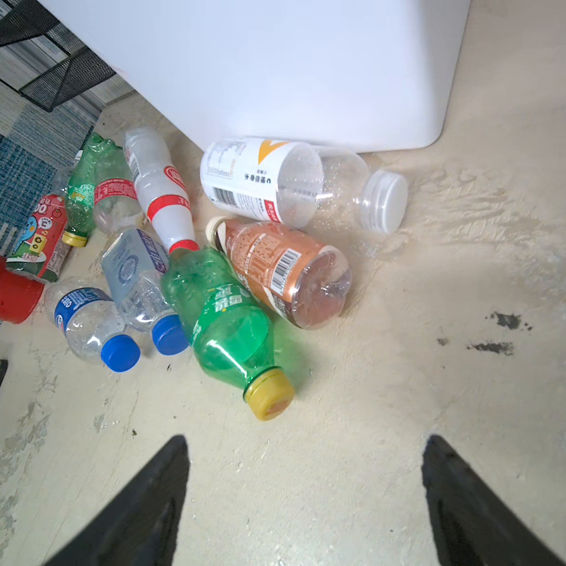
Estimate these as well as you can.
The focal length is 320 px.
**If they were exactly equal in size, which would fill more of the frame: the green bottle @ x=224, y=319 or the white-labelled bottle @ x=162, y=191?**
the green bottle

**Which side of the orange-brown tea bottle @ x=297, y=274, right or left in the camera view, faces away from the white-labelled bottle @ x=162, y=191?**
right

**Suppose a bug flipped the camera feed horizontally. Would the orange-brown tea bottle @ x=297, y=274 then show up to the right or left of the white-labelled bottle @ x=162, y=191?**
left

